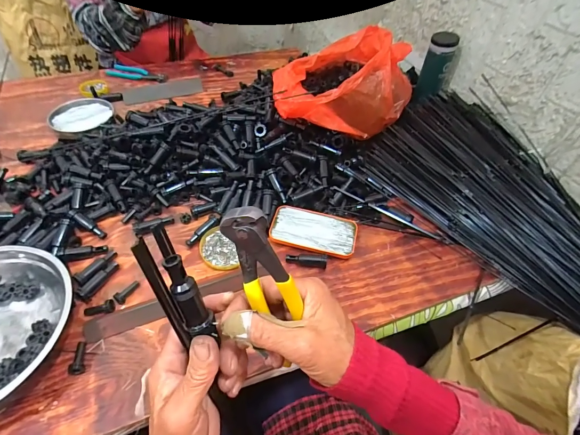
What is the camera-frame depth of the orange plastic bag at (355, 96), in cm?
68.7
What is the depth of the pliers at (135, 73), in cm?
88.3
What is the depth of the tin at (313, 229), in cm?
55.6
